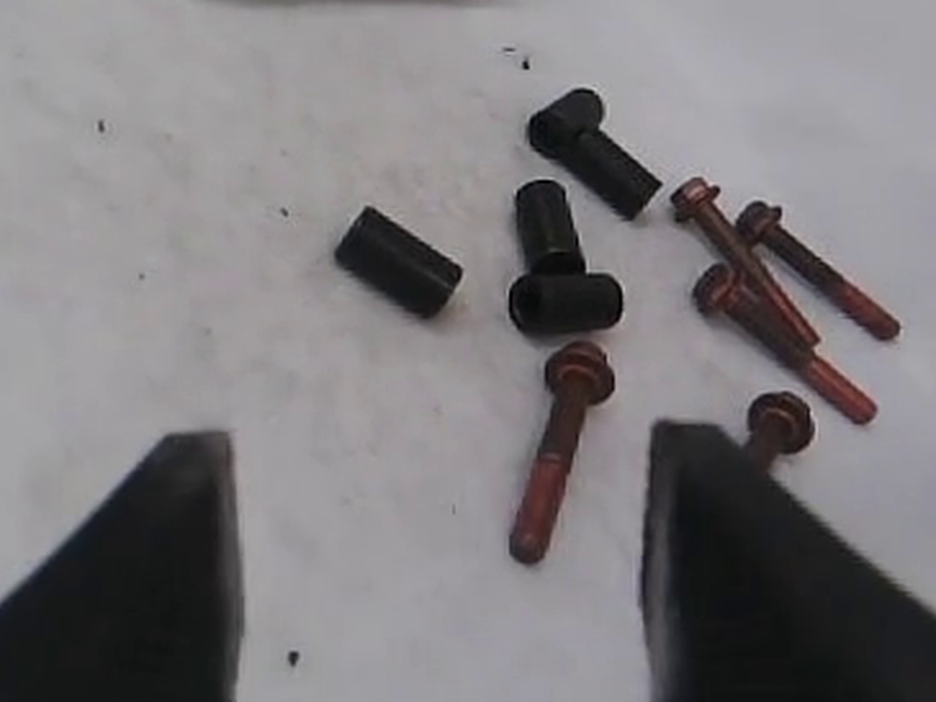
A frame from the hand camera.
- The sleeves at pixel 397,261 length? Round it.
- about 3 centimetres
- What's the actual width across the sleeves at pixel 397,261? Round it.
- about 2 centimetres
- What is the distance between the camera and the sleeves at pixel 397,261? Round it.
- about 34 centimetres
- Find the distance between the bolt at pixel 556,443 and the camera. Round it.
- about 33 centimetres
